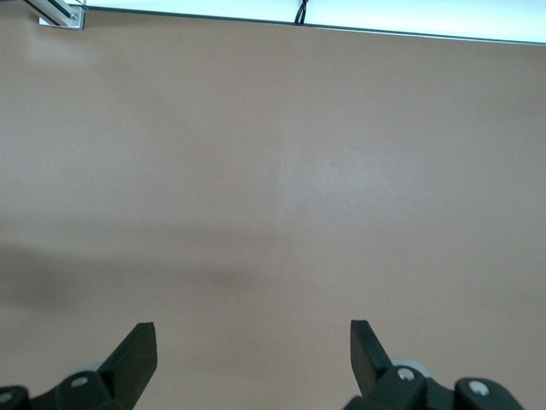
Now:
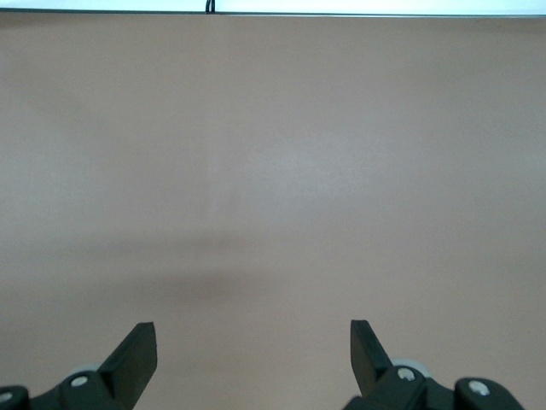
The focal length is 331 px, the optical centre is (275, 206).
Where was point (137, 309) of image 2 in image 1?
[194, 304]
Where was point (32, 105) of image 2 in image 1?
[122, 98]
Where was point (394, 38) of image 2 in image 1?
[484, 64]
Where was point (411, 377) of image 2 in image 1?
on the gripper
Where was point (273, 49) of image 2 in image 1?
[357, 65]
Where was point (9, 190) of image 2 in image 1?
[92, 176]
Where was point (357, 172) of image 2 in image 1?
[429, 197]
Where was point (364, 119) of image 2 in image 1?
[442, 144]
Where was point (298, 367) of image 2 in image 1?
[343, 385]
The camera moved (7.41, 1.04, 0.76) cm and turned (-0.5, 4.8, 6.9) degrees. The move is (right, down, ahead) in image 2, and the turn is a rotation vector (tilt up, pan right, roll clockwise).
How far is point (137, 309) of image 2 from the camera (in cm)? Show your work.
Same point in image 1: (194, 304)
Lens distortion: small
With the camera's turn undone = (194, 304) rotated by (0.5, -4.8, -6.9) degrees = (177, 314)
Disparity in x = 177 - 137 = 40 px
Pixels from centre = 177 - 275 = -98 px
Depth = (focal length · move right - pixels from centre · move ahead) / disparity = (331 · 7.41 - (-98) · 0.76) / 40 = (2452.71 - (-74.48)) / 40 = 2527.19 / 40 = 63.2 cm
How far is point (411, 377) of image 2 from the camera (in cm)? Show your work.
Same point in image 1: it moves with the camera, so can't triangulate
Estimated depth ≈ 10.1 cm
